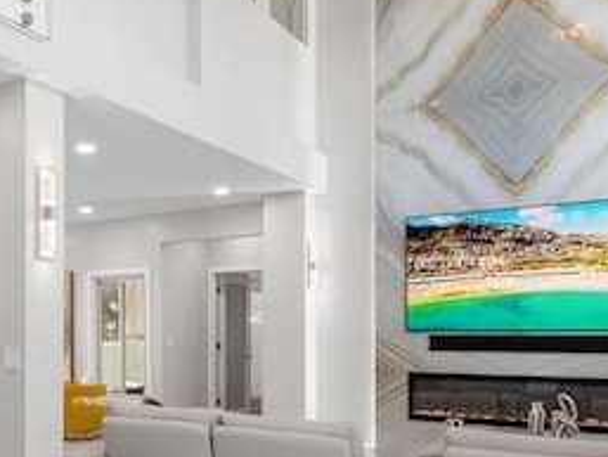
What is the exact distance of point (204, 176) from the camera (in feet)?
21.9

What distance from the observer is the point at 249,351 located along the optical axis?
10048 millimetres

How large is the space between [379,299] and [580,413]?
1.98 meters

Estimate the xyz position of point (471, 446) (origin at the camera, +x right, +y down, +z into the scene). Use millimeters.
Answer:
(722, 971, 3230)

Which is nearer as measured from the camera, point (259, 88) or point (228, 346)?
point (259, 88)

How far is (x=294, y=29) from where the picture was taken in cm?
752

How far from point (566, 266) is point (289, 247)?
8.17 feet

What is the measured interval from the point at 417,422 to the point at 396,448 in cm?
32

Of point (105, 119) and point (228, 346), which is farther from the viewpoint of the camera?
point (228, 346)

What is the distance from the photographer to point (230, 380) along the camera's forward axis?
31.3ft

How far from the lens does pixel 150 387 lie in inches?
356

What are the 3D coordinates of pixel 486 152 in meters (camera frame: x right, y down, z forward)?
(1.58, -0.64, 7.03)

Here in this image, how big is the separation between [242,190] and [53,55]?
374cm

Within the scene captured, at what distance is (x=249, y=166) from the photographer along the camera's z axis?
6431 mm

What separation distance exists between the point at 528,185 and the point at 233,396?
4.74m

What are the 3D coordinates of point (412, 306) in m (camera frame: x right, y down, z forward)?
(0.99, 0.77, 7.06)

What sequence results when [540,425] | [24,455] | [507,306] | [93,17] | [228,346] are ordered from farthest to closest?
1. [228,346]
2. [507,306]
3. [540,425]
4. [93,17]
5. [24,455]

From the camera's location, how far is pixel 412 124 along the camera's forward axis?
7327 mm

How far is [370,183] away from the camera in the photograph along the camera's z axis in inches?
296

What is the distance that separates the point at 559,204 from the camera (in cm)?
675

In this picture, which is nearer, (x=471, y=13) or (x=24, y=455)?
(x=24, y=455)

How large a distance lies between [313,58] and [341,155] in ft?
3.46

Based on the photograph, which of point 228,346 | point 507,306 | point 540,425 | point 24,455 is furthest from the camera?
point 228,346
